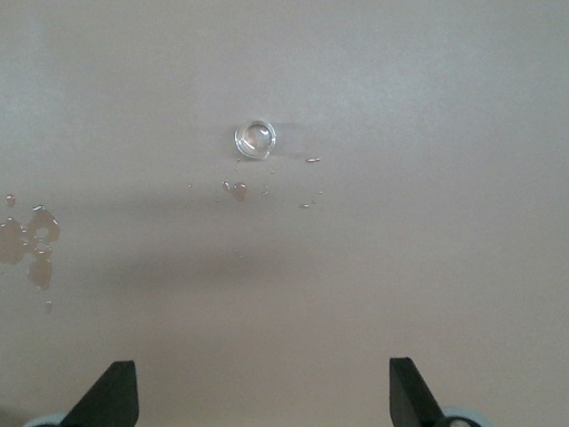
[request] Check which of the surface at (316, 11) and the surface at (175, 392) is farther from the camera.
[reply] the surface at (175, 392)
[request] Quick one: depth of the surface at (300, 186)? Use centimetres.
[reply] 61.1 centimetres
[request] Please tell me the depth of the surface at (428, 288) as seen from the camera. Use centimetres.
[reply] 63.6 centimetres
[request] The surface at (63, 169) is how far from the camera? Use centimetres.
[reply] 60.8 centimetres
[request] Is it more than 32 centimetres from the camera to the surface at (94, 260)? Answer yes or no.
[reply] yes
[request] What depth would a depth sensor at the camera report for the surface at (427, 109)? Use centimetres.
[reply] 59.1 centimetres
